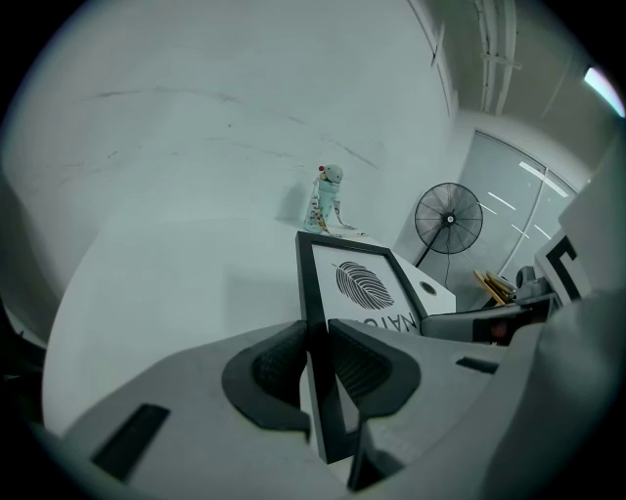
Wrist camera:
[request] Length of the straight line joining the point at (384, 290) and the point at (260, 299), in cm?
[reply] 17.7
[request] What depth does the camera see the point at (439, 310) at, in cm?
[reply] 32.1
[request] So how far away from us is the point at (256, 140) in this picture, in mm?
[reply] 324
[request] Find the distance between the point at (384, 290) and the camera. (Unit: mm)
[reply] 152
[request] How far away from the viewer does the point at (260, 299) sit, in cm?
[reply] 21.6
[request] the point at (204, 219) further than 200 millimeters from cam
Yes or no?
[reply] yes
